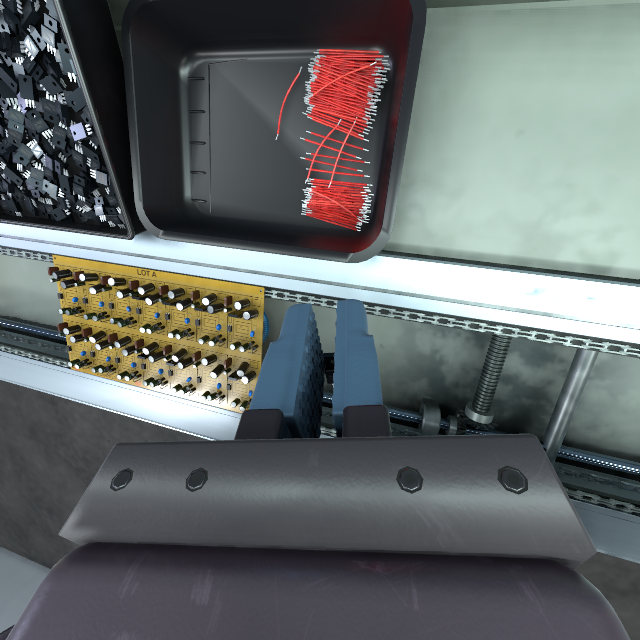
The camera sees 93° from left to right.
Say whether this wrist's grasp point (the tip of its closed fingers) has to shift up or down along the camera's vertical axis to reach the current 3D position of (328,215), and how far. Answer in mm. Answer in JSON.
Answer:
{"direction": "up", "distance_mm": 98}

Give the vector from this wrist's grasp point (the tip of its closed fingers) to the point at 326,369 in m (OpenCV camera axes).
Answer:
(-0.002, 0.016, 0.008)

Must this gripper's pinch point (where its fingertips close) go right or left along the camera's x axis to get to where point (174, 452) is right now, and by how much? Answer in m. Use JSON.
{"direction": "left", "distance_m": 0.038}

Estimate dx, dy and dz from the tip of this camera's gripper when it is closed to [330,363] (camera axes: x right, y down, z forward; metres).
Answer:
(0.000, 0.013, 0.007)

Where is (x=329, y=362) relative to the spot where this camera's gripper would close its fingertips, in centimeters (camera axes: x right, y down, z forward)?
(0.0, 1.2, 0.7)

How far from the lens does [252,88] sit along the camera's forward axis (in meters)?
0.253

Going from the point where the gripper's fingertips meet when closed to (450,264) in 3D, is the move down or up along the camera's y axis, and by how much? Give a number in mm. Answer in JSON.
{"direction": "up", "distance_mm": 52}

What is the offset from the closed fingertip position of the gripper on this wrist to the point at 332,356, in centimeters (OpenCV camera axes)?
(0.1, 0.9, 0.5)

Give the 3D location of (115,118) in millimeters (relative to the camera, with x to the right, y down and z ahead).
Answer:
(-165, -162, 242)

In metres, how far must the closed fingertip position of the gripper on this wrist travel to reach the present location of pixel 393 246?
0.159

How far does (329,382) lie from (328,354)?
15mm

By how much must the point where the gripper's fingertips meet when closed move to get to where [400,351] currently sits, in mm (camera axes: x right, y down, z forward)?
(91, 30, 227)

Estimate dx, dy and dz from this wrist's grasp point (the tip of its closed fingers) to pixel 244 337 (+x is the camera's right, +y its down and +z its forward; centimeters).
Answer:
(-8.4, 1.1, 18.4)

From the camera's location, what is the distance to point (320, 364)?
12.7 cm

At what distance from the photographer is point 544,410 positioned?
1.096ft

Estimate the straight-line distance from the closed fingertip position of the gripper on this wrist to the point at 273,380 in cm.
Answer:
4.7

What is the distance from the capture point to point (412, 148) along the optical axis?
0.780 feet

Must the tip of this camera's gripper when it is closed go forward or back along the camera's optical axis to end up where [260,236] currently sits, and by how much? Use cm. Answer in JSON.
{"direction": "forward", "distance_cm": 12.5}
